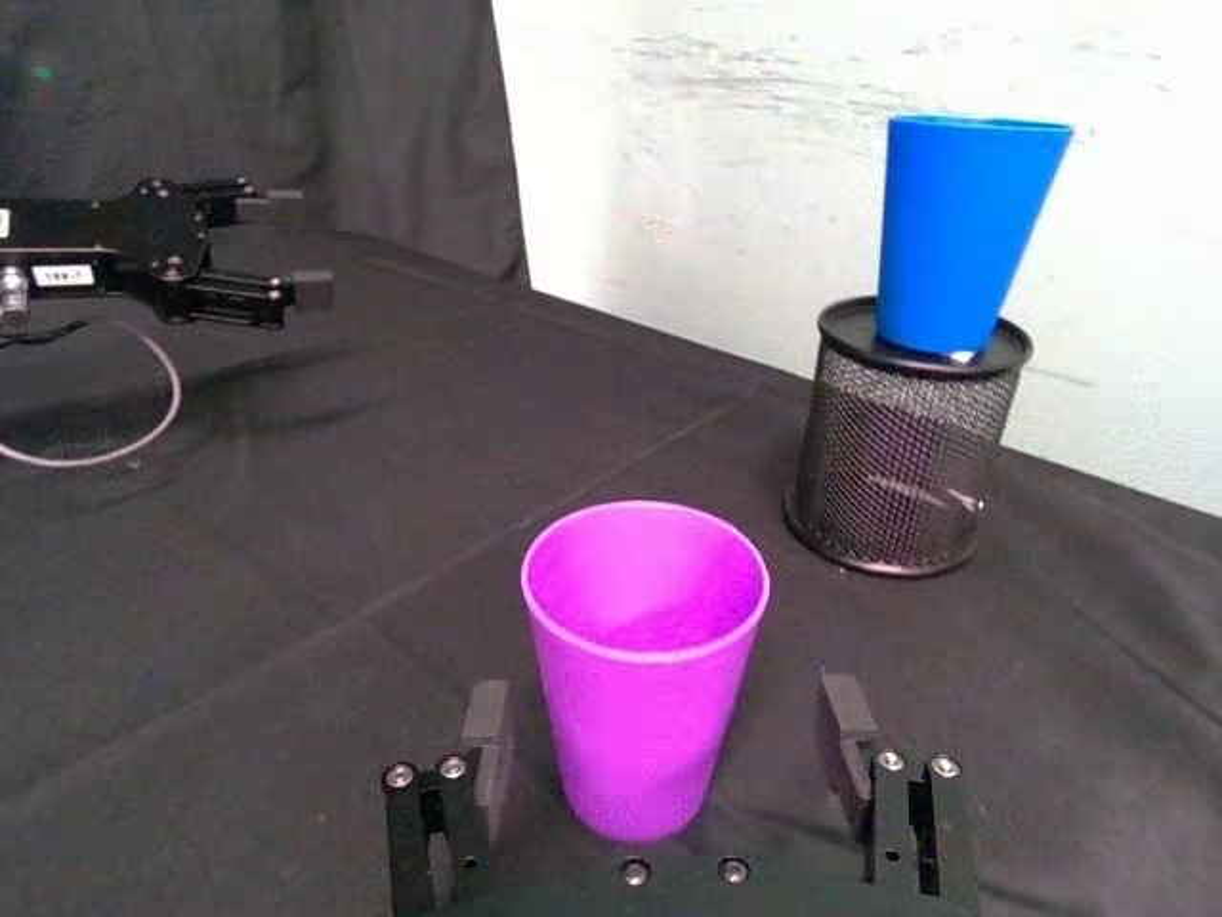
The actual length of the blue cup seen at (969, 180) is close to 8.3 cm.
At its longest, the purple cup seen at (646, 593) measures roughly 9.3 cm.
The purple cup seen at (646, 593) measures 5.3 cm across.
